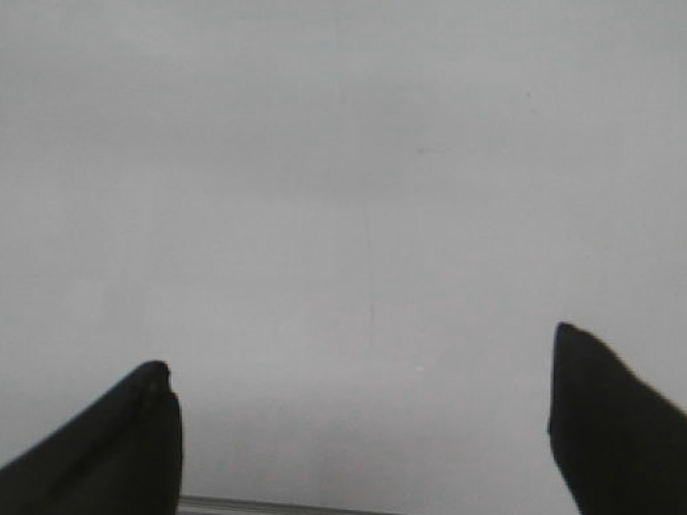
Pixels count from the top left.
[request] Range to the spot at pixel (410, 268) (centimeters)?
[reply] 34.7
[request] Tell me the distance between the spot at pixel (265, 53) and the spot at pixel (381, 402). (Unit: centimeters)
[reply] 21.4
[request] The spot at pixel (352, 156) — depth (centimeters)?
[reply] 31.7
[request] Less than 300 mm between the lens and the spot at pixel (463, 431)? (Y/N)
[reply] N
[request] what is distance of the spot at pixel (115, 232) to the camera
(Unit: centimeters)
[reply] 34.8
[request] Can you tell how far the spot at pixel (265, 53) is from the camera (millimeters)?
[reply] 295
